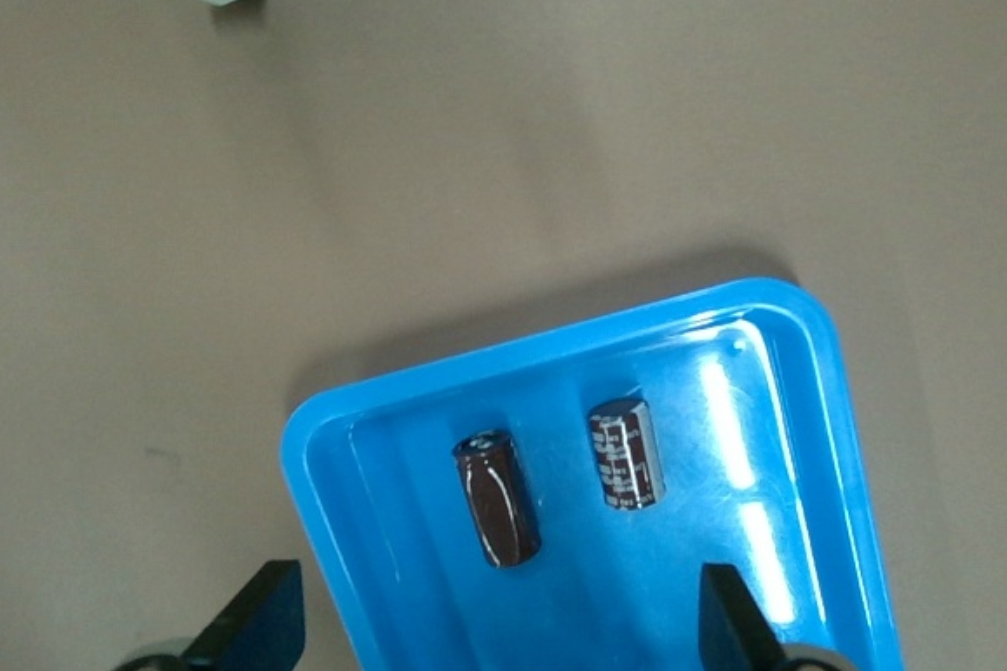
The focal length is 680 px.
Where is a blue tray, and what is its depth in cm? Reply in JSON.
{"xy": [474, 650], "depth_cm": 37.3}
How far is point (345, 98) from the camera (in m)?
0.312
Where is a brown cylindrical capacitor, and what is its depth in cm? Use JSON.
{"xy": [486, 459], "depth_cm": 31.9}
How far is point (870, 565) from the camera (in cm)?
31.1
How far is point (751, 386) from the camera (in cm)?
32.7
